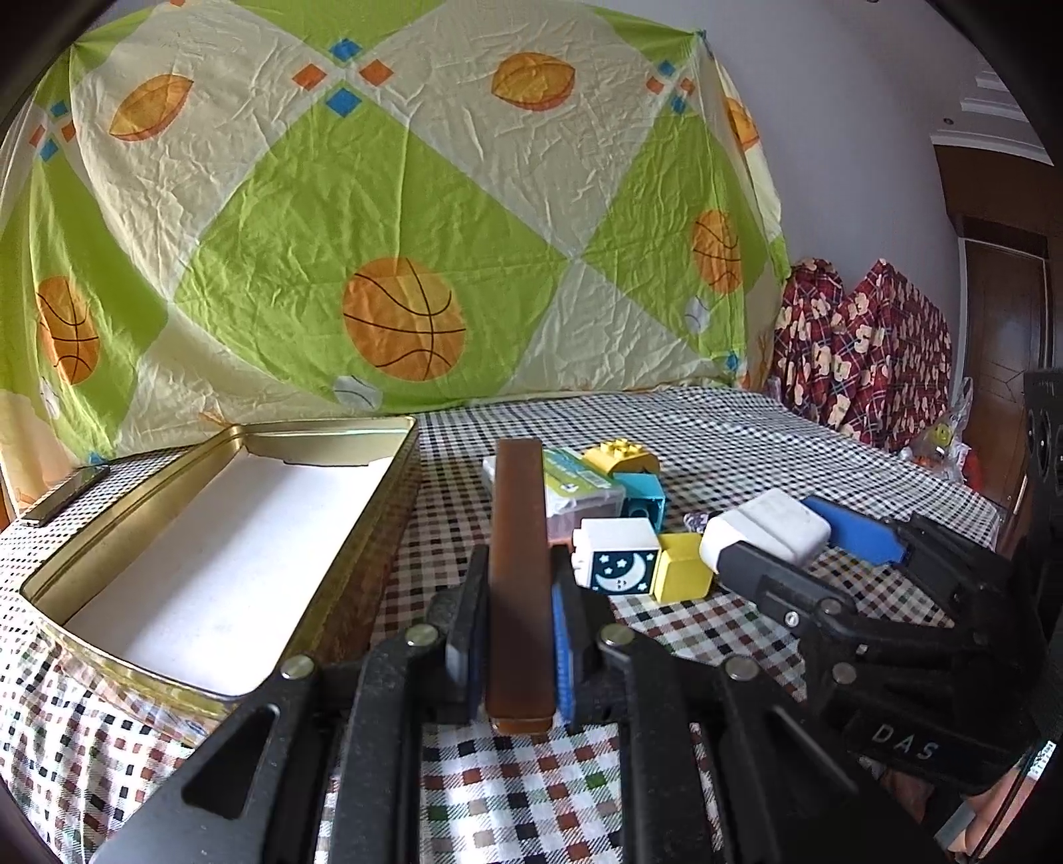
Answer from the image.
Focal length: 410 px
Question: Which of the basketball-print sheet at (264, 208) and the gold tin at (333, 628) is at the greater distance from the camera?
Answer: Probably the basketball-print sheet.

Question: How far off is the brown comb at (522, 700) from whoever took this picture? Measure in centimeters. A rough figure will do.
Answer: 8 centimeters, roughly.

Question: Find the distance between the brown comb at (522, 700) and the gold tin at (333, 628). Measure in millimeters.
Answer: 87 millimeters

